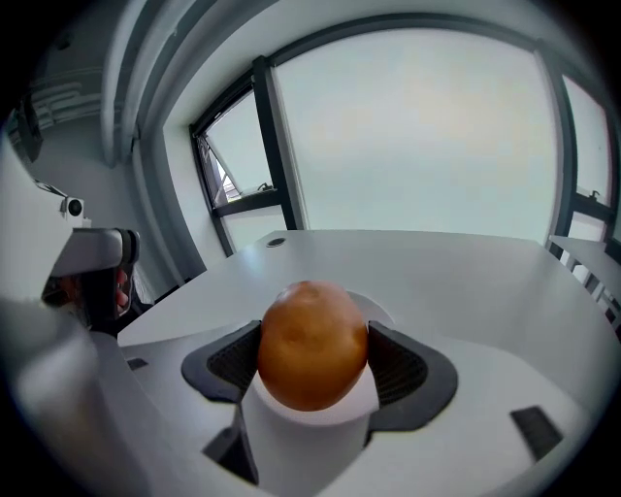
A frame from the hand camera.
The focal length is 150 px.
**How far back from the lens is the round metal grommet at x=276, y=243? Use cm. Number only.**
46.2

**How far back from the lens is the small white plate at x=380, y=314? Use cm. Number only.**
15.6

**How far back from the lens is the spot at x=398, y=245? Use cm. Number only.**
31.7

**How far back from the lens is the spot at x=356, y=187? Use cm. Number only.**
69.2

